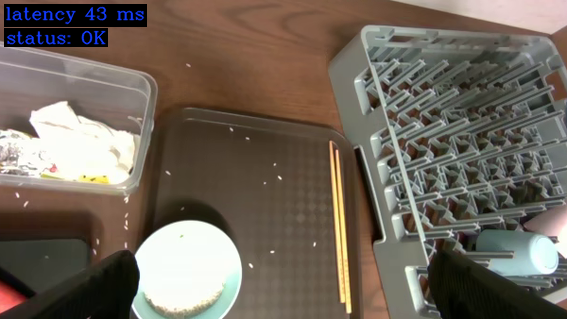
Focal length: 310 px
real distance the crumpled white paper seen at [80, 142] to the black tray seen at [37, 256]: 5 inches.
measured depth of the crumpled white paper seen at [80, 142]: 14 inches.
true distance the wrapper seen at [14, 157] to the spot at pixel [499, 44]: 32 inches.
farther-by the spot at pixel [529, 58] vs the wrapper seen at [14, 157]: 13 inches.
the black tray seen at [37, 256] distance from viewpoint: 13 inches.
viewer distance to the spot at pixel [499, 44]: 24 inches.
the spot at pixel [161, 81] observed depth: 17 inches.
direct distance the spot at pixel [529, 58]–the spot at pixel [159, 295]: 33 inches.
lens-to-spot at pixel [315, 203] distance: 18 inches.
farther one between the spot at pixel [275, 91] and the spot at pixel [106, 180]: The spot at pixel [275, 91].
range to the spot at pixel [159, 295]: 14 inches.
